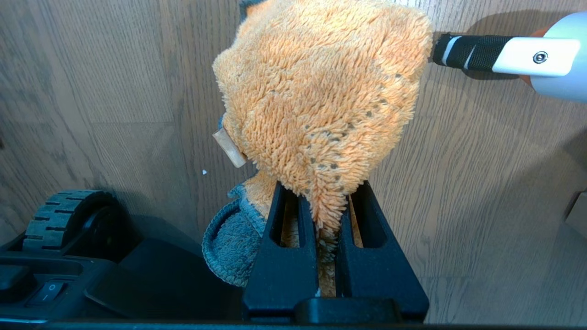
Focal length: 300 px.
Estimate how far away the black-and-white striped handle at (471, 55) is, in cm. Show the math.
Real size: about 3.3 cm
Edges: (471, 70), (473, 36)
Size in pixels = sqrt((473 - 471)^2 + (70 - 36)^2) = 34 px
Distance = focal length * real size / size in pixels = 300 * 3.3 / 34 = 29.1 cm
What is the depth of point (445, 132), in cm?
41.8
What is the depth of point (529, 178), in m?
0.447
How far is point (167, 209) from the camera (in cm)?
49.0
